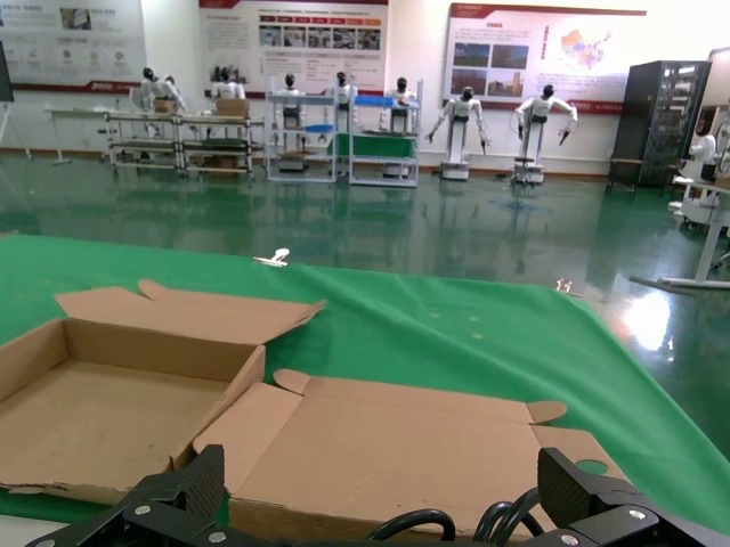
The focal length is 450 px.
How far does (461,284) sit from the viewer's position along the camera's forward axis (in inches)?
32.91

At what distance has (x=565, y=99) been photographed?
19.009ft

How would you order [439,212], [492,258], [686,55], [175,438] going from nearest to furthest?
[175,438]
[492,258]
[439,212]
[686,55]

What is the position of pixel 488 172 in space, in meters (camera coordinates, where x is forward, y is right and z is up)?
(6.190, 1.687, 1.426)

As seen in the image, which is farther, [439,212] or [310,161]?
[310,161]

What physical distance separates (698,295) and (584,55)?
398.3 centimetres

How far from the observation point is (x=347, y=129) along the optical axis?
5537 millimetres

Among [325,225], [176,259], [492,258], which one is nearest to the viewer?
[176,259]

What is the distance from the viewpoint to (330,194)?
17.176 feet

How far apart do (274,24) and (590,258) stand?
487.5 cm

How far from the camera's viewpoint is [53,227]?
370.4 centimetres

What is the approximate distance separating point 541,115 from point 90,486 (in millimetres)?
5973

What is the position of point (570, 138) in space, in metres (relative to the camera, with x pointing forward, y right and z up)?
(5.948, 2.730, 1.836)

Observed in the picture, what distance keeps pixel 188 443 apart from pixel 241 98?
6.130m

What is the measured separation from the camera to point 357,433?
0.409 m

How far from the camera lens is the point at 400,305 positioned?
0.723 meters

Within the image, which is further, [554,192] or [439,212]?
[554,192]

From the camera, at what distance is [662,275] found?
10.709 feet

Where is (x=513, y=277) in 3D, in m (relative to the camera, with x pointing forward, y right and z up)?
(3.143, 1.033, -0.015)

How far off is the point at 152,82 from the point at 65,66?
129.8cm

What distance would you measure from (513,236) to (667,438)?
147.91 inches

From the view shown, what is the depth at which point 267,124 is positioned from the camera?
230.95 inches

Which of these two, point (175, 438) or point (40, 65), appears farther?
point (40, 65)
